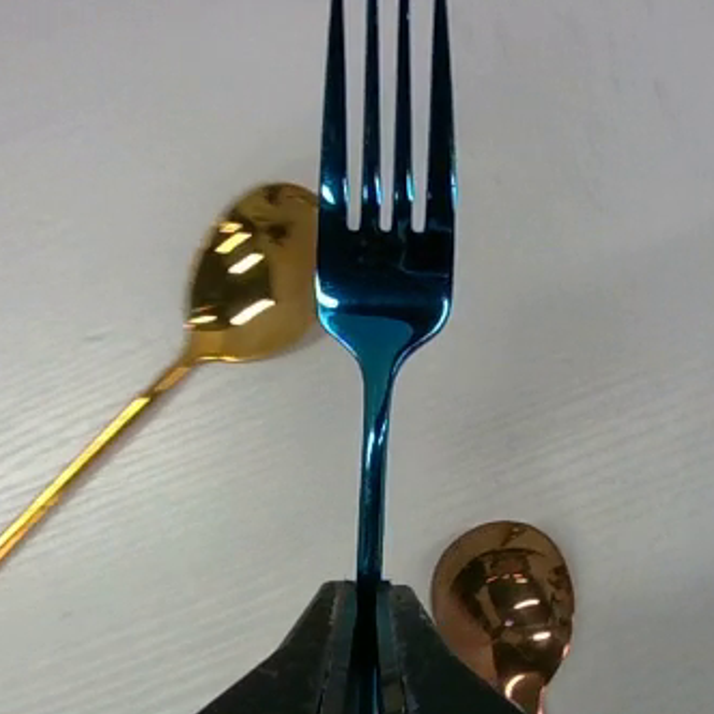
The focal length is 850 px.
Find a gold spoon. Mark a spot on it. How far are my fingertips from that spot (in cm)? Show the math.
Where the fingertips would meet: at (364, 603), depth ≈ 14.9 cm
Gold spoon: at (504, 596), depth ≈ 22.5 cm
Ahead = object depth − fingertip depth = 22.5 − 14.9 = 7.6 cm
Right of the fingertips ≈ 3.7 cm
Down from the fingertips ≈ 0.9 cm
Straight-line distance = √(ahead² + right² + down²) = √(7.6² + 3.7² + 0.9²) = 8.5 cm
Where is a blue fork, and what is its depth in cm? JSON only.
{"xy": [383, 282], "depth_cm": 14.3}
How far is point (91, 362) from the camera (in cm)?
25.0
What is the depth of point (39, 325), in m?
0.250
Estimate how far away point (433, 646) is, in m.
0.109
